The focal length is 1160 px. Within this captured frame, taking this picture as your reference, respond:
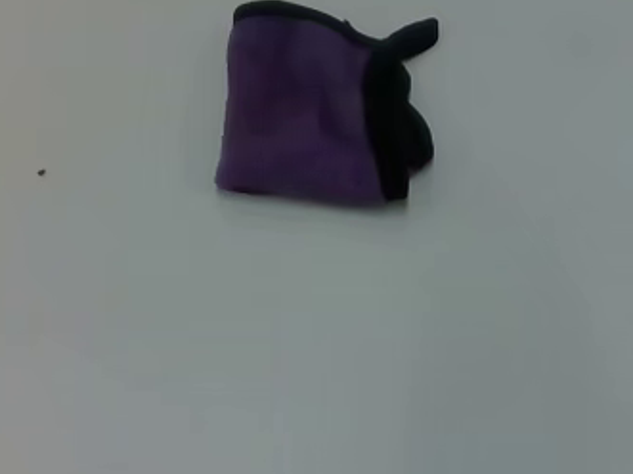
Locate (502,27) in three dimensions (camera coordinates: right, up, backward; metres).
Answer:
(0.103, 0.116, -0.649)

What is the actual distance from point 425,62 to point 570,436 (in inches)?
9.04

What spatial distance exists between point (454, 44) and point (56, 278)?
25.0cm

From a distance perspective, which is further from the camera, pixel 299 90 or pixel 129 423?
pixel 299 90

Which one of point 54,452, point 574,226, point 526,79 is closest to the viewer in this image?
point 54,452

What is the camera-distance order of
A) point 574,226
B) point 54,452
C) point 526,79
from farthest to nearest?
point 526,79 > point 574,226 > point 54,452

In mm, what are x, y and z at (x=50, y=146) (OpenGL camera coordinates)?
(-136, 46, -606)

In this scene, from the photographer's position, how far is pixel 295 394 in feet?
1.72

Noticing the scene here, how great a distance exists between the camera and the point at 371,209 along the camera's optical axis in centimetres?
58.1

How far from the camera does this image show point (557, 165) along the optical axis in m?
0.59

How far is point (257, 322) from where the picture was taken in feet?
1.79

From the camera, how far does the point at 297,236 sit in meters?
0.57

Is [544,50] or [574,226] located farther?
[544,50]

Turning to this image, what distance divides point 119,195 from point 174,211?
0.097 ft

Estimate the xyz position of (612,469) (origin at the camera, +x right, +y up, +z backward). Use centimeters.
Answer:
(12.9, -10.1, -50.0)

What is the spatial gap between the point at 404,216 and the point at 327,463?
0.450ft

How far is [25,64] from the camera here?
25.10 inches

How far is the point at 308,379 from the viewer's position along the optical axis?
528 millimetres

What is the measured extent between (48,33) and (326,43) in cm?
15.4

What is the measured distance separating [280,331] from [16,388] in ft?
0.40

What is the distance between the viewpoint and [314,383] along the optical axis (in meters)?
0.53

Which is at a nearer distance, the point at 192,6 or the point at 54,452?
the point at 54,452

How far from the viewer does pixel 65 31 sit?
65.1 cm
